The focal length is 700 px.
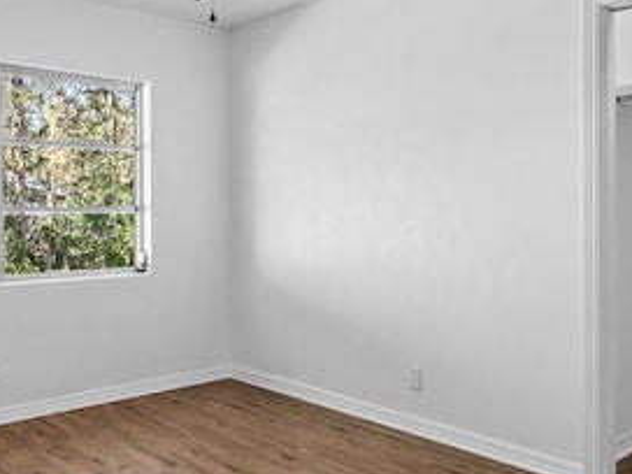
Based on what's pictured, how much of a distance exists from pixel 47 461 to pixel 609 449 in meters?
2.91

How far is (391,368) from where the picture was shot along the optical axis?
4.42m

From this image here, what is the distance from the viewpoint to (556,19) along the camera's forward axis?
3477 mm

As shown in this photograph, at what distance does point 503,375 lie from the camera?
3.80 meters

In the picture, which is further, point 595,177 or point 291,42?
point 291,42

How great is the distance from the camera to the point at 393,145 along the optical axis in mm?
4375

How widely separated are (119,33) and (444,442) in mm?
3539

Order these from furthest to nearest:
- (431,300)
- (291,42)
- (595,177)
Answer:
(291,42) > (431,300) > (595,177)

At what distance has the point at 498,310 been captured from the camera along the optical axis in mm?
3813

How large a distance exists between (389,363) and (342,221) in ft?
3.26

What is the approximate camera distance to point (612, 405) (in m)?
3.43

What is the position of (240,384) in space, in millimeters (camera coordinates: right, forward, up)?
(-580, 5437, -1129)

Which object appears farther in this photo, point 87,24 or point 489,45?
point 87,24

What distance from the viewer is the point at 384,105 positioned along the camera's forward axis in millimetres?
4413

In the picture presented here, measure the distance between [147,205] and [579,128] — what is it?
3166mm

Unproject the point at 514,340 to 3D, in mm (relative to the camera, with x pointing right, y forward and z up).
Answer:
(1062, 3739, -547)

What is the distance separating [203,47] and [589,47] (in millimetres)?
3120

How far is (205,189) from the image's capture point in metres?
5.53

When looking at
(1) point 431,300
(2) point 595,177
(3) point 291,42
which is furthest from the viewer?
(3) point 291,42

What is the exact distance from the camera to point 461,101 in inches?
155

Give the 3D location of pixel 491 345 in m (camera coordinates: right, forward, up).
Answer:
(0.97, 3.85, -0.59)

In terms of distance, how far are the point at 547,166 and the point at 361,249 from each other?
4.76 ft
